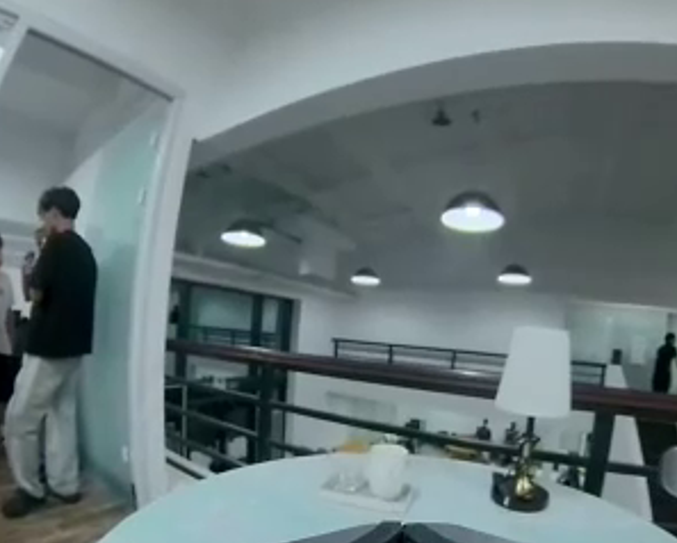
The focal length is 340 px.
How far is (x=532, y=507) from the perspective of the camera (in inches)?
19.36

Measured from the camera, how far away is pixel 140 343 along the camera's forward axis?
5.502 ft

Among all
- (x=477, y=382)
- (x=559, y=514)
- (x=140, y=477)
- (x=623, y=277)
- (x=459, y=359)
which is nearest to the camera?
(x=559, y=514)

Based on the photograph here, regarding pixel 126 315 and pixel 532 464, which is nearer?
pixel 532 464

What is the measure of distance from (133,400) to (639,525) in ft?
6.754

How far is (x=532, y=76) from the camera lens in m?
1.166

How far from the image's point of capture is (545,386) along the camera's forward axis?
0.542 meters

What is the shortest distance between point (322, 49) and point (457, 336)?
211.76 inches

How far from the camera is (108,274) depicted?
6.303ft

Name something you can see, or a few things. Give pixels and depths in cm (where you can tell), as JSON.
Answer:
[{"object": "lamp", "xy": [529, 411]}, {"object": "cup", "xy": [388, 466], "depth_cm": 55.2}]

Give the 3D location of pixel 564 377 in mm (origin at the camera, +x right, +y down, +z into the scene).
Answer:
(424, 185, 542)

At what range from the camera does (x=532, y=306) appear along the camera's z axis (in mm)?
5403

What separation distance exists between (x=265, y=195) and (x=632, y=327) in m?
6.552

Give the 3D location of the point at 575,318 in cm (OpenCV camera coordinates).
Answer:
(423.0, 67.1, 530.7)

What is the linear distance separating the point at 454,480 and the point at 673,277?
6.040 metres

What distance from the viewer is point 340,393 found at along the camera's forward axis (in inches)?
267.41

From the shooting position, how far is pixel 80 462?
1880 mm

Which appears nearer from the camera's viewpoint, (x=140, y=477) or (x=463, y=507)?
(x=463, y=507)
